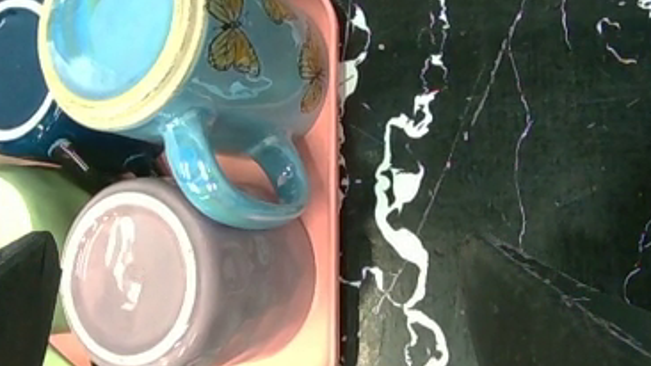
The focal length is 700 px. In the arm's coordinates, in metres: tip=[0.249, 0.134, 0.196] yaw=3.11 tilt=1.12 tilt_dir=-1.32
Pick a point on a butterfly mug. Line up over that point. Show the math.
Butterfly mug: pixel (164, 47)
Spot straight below the gripper: (471, 261)
Offset right in the image ≈ -0.074 m
Offset up in the image ≈ 0.076 m
Image right, in the arm's axes = (cos(yaw), sin(yaw)) = (cos(3.11), sin(3.11)) = (-1.000, 0.032)
Image up, in the arm's axes = (-sin(yaw), cos(yaw)) = (-0.032, -1.000)
Move = offset right · image right + offset up · image up = -0.074 · (-1.000, 0.032) + 0.076 · (-0.032, -1.000) = (0.072, -0.078) m
New position = tip + move = (0.249, 0.134) + (0.072, -0.078) = (0.321, 0.056) m
Length of the move = √(0.072² + (-0.078)²) = 0.106 m
Already lined up (within 0.02 m)? 0.106 ≥ 0.02, so no
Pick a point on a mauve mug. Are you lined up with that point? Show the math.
Mauve mug: pixel (173, 292)
Spot straight below the gripper: (471, 261)
Offset right in the image ≈ -0.093 m
Offset up in the image ≈ -0.012 m
Image right, in the arm's axes = (cos(yaw), sin(yaw)) = (cos(3.11), sin(3.11)) = (-1.000, 0.032)
Image up, in the arm's axes = (-sin(yaw), cos(yaw)) = (-0.032, -1.000)
Move = offset right · image right + offset up · image up = -0.093 · (-1.000, 0.032) + (-0.012) · (-0.032, -1.000) = (0.093, 0.009) m
New position = tip + move = (0.249, 0.134) + (0.093, 0.009) = (0.342, 0.143) m
Length of the move = √(0.093² + 0.009²) = 0.093 m
Lined up (within 0.02 m)? 0.093 ≥ 0.02, so no
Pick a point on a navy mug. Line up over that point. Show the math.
Navy mug: pixel (15, 114)
Spot straight below the gripper: (471, 261)
Offset right in the image ≈ -0.185 m
Offset up in the image ≈ 0.070 m
Image right, in the arm's axes = (cos(yaw), sin(yaw)) = (cos(3.11), sin(3.11)) = (-1.000, 0.032)
Image up, in the arm's axes = (-sin(yaw), cos(yaw)) = (-0.032, -1.000)
Move = offset right · image right + offset up · image up = -0.185 · (-1.000, 0.032) + 0.070 · (-0.032, -1.000) = (0.183, -0.076) m
New position = tip + move = (0.249, 0.134) + (0.183, -0.076) = (0.432, 0.058) m
Length of the move = √(0.183² + (-0.076)²) = 0.198 m
Already lined up (within 0.02 m)? 0.198 ≥ 0.02, so no
